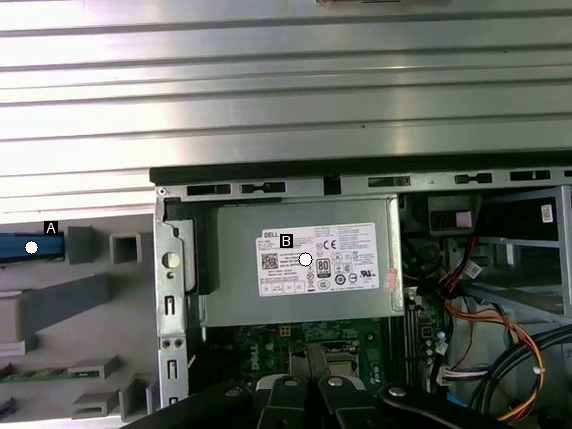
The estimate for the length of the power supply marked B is 11.5 centimeters.
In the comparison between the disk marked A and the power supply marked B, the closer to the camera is the power supply.
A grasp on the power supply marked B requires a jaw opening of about 7.5 centimeters.
